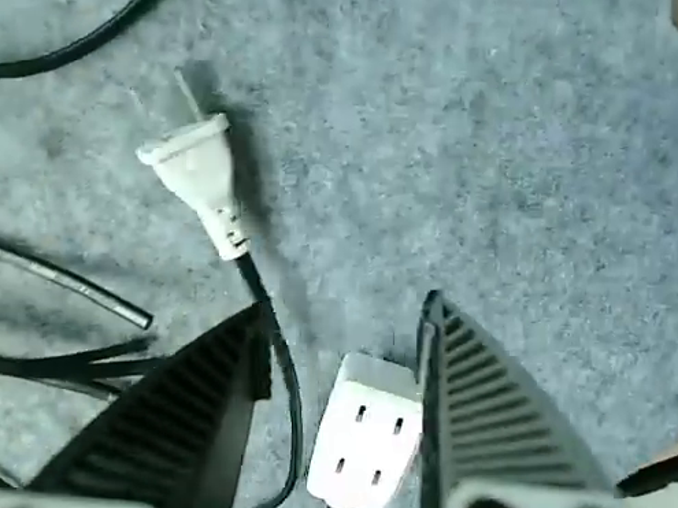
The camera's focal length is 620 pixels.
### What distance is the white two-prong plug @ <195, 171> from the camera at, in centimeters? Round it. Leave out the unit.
16

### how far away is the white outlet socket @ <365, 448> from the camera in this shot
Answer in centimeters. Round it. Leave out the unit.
19

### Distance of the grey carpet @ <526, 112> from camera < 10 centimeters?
No

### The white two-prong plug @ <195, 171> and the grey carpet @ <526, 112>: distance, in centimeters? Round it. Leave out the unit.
9

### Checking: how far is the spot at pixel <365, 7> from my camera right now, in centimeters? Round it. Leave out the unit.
15

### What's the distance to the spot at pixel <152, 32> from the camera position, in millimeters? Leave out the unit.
154

